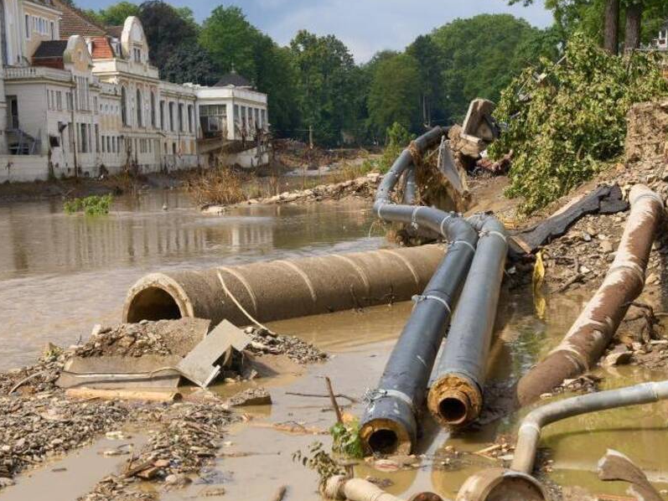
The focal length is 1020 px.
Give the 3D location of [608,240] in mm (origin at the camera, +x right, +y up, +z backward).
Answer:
(3814, 145, -14115)

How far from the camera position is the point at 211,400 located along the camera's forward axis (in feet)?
29.7

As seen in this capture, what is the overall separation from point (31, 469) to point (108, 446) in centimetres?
66

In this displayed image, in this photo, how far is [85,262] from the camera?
69.6ft

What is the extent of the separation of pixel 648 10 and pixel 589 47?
10.0 m

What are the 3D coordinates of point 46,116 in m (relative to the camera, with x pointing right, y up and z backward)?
(-18.19, 8.51, -64.19)

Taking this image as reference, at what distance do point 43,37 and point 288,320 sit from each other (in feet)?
218

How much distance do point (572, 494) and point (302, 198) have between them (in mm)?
34322

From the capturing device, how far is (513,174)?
21488 millimetres

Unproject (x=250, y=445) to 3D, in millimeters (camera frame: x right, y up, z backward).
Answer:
(-636, -1480, -7726)

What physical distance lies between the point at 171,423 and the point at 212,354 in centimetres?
165

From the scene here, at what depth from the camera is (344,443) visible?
24.0 feet

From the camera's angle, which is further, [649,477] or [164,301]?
[164,301]

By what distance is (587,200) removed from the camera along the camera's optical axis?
49.6 ft

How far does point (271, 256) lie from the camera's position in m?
20.9

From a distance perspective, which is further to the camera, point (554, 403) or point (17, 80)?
point (17, 80)

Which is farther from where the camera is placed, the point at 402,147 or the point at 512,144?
the point at 402,147

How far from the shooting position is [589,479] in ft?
21.7

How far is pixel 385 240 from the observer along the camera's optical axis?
23.0m

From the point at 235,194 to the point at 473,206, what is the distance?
54.5ft

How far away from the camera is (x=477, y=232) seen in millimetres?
14131

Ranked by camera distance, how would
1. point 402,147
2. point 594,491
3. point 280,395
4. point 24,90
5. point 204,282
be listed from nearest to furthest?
1. point 594,491
2. point 280,395
3. point 204,282
4. point 402,147
5. point 24,90

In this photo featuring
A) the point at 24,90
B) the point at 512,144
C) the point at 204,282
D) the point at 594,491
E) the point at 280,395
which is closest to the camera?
the point at 594,491
